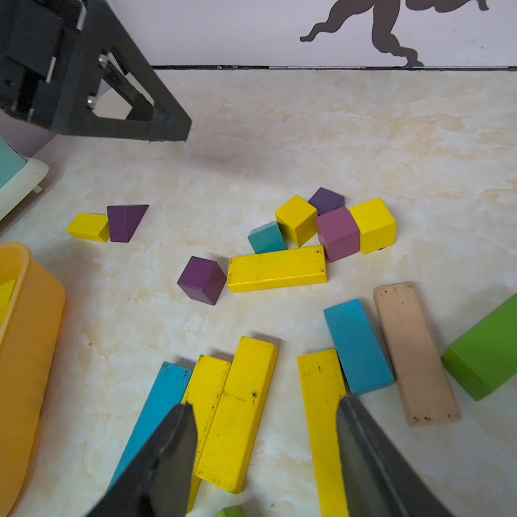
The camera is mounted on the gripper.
Which edge of the photo, left or right, is the small yellow block at column 374, row 220 nearer to? right
If a cloth is pulled across the picture starting from the left edge, which gets covered first: the purple block at column 201, row 280 or the small yellow cube at column 295, row 214? the purple block
After the purple block at column 201, row 280 and the small yellow cube at column 295, row 214 trade places, the small yellow cube at column 295, row 214 ends up on which side of where it started in the image, right or left? left
